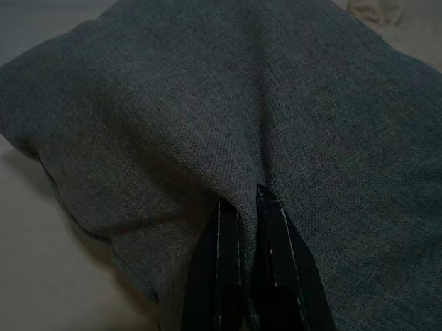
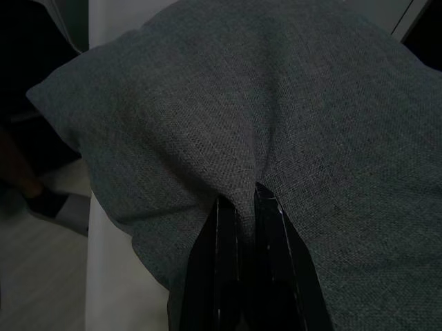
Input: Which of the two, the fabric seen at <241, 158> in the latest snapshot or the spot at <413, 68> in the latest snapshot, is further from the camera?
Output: The spot at <413, 68> in the latest snapshot
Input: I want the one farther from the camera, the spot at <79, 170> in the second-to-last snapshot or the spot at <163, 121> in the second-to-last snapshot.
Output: The spot at <79, 170> in the second-to-last snapshot
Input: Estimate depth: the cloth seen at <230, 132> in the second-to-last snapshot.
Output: Approximately 9.8 centimeters
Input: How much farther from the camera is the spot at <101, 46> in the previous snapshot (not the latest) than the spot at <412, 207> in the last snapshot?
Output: 2.7 centimeters
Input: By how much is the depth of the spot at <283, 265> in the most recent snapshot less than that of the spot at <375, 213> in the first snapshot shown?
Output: 3.2 centimeters
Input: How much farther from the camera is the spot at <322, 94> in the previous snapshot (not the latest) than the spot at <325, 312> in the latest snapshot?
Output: 5.5 centimeters
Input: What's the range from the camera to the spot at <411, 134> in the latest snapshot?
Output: Approximately 10.9 centimeters
